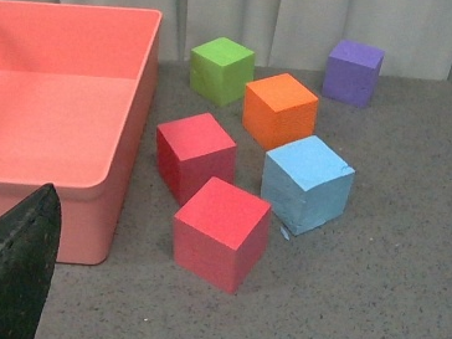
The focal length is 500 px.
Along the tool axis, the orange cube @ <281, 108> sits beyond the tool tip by 385 millimetres.
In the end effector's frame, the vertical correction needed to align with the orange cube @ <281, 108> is 196 millimetres down.
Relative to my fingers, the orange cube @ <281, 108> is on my right.
